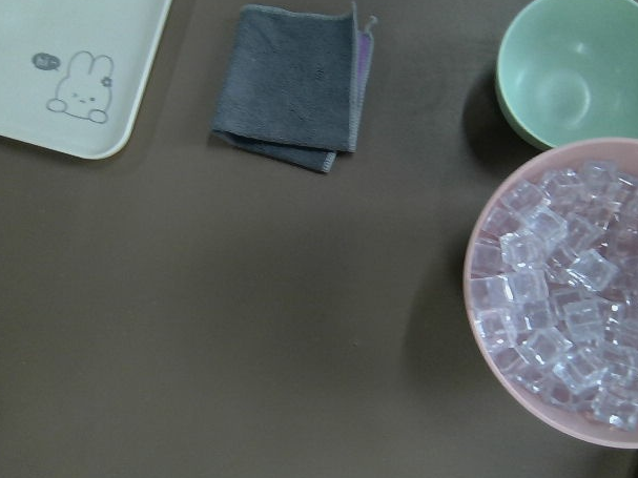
Prompt: Could you estimate how far the spot at pixel (391, 104) is from the camera, in cm? Round it.
Response: 43

Prompt: Of the two, the spot at pixel (326, 215) and the spot at pixel (604, 172), which one is farther back?
Response: spot at pixel (326, 215)

Prompt: What's the distance to the spot at pixel (265, 456) from the camera position, in cm? Round it.
Response: 41

Prompt: Depth estimate for the spot at pixel (373, 418), please. [cm] Round it.
Response: 41

Prompt: Tell me how far it is between the spot at pixel (604, 172) and the spot at pixel (326, 215). [cm] Round it.
Response: 22

Prompt: does the spot at pixel (605, 391) sit further than 20 cm away from the lens
True or false?
Response: true

Prompt: Can you tell if the spot at pixel (370, 372) is more than 20 cm away from the camera? True or false?
Response: true

Prompt: how far the spot at pixel (370, 372) from the spot at pixel (265, 456)
[cm] Round it.
Response: 11

